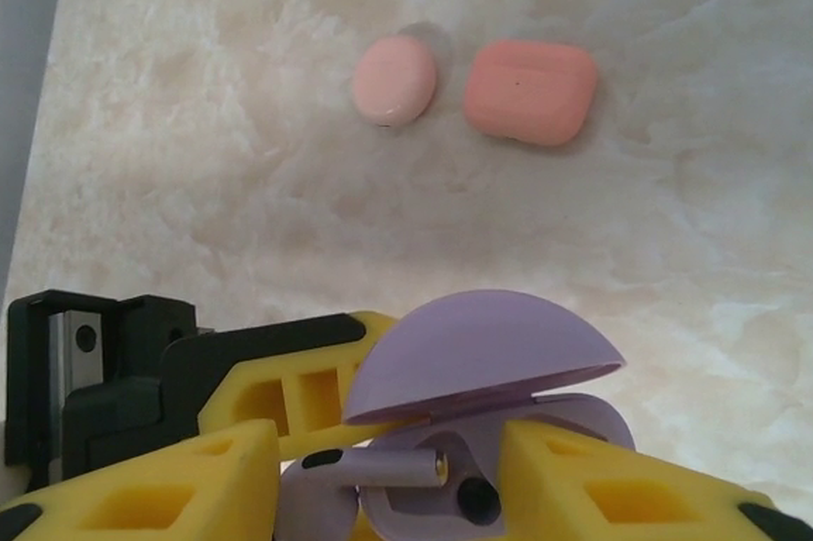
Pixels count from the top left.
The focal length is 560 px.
Ignoring left-right and up-down, how far ahead of the fingers along the approach axis is the salmon-pink oval plastic case seen at (395, 79)? [inches] Number only. Answer: 9.0
In the end effector's frame, what displacement reaches the salmon-pink rounded-rectangular plastic case seen at (531, 92)? [inches] Number only. Use signs: + is right and down and forward. Answer: (+2.6, -0.9, +7.1)
Work out how far the gripper fingertips are from the lilac clamshell plastic charging case seen at (492, 351). [inches] Number only. Answer: 1.0
Is the arm lined up on the salmon-pink oval plastic case seen at (395, 79), give or take 2 inches? Return a boolean. Answer: True
